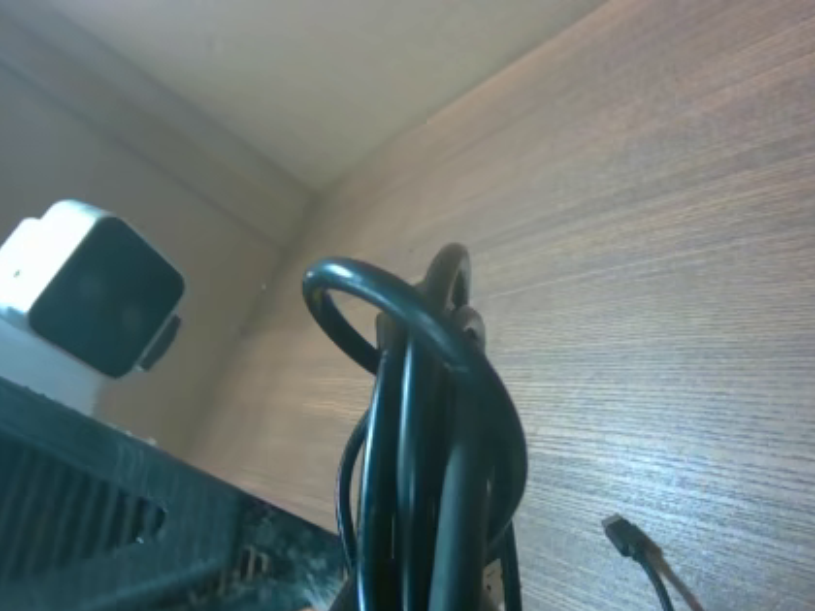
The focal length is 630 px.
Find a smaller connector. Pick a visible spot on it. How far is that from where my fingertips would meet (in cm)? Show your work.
Where the fingertips would meet: pixel (419, 578), depth ≈ 9.5 cm
Smaller connector: pixel (635, 546), depth ≈ 24.9 cm
Ahead = object depth - fingertip depth = 24.9 - 9.5 = 15.4 cm
Right of the fingertips ≈ 8.5 cm
Down from the fingertips ≈ 4.4 cm
Total distance = √(ahead² + right² + down²) = √(15.4² + 8.5² + 4.4²) = 18.1 cm
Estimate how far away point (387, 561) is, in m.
0.074
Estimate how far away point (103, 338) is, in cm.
15.5
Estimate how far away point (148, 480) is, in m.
0.127
